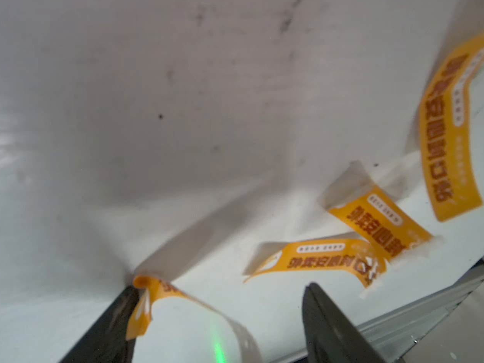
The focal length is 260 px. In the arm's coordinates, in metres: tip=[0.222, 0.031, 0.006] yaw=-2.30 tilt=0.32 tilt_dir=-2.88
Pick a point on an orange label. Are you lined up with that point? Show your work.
Orange label: pixel (371, 214)
Spot straight below the gripper: (215, 270)
Error right in the image ≈ 0.072 m
Error up in the image ≈ 0.008 m
Image right, in the arm's axes = (cos(yaw), sin(yaw)) = (cos(-2.30), sin(-2.30)) = (-0.666, -0.746)
Image up, in the arm's axes = (-sin(yaw), cos(yaw)) = (0.746, -0.666)
Move = error right × image right + error up × image up = 0.072 × (-0.666, -0.746) + 0.008 × (0.746, -0.666) = (-0.042, -0.059) m
Target = tip + move = (0.222, 0.031) + (-0.042, -0.059) = (0.180, -0.028) m
Distance to move = √((-0.042)² + (-0.059)²) = 0.072 m
Lined up (within 0.02 m)? 0.072 ≥ 0.02, so no
